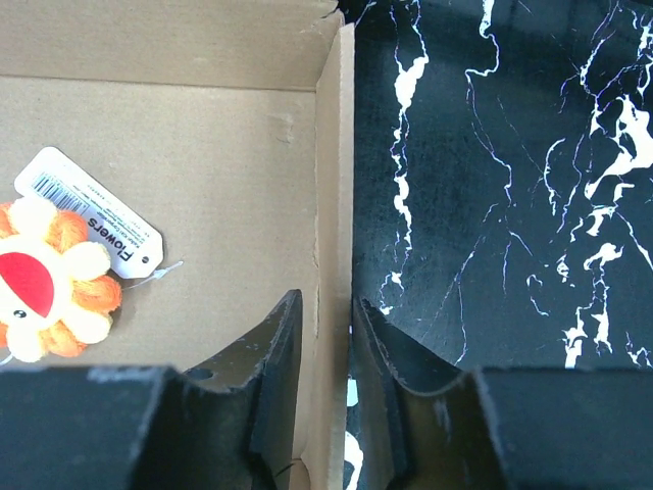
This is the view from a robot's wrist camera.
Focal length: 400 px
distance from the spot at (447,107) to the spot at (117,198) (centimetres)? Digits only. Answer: 16.6
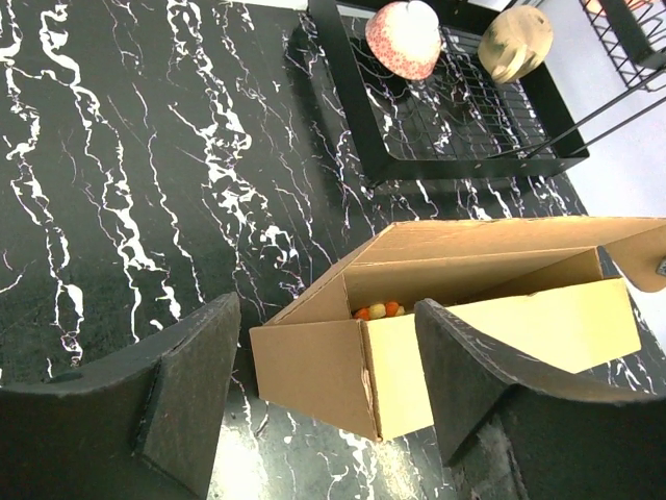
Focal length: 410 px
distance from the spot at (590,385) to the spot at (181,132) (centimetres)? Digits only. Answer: 42.3
